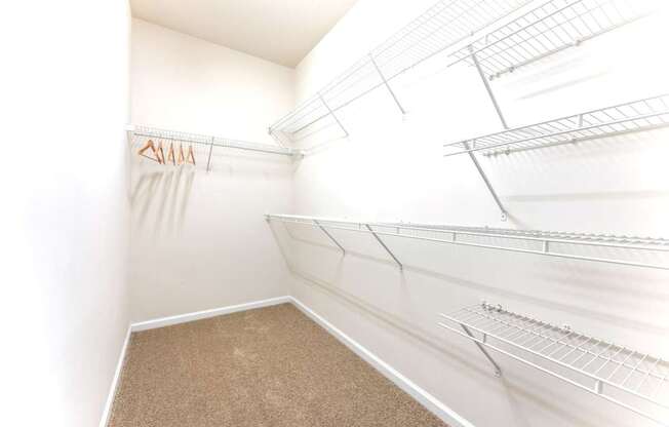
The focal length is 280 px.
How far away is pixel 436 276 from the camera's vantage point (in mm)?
1489

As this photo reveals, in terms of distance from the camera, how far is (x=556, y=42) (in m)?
1.05

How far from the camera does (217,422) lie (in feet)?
4.75

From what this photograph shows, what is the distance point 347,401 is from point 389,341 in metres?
0.43

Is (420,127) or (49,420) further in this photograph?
(420,127)

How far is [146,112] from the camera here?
2354 mm

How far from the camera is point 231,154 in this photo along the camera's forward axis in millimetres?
2713

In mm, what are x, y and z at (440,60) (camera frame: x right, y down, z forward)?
(542, -783, 1438)

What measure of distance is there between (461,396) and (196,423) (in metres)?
1.34

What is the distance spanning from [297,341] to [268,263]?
37.6 inches

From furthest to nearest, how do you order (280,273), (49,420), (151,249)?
(280,273)
(151,249)
(49,420)

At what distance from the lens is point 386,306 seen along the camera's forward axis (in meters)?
1.83

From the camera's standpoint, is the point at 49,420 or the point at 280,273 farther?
the point at 280,273

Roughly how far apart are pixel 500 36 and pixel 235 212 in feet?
7.94

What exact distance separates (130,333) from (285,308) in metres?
1.32

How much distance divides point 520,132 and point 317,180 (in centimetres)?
175

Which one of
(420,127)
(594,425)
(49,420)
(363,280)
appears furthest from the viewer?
(363,280)

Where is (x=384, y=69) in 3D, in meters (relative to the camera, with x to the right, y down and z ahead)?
(0.31, -0.91, 1.77)

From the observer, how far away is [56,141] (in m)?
0.79

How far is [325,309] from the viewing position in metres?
2.49

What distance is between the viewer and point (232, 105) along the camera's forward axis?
2715mm

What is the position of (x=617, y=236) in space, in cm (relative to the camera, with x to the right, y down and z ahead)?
(88, 7, 88)

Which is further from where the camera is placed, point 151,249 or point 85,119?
point 151,249
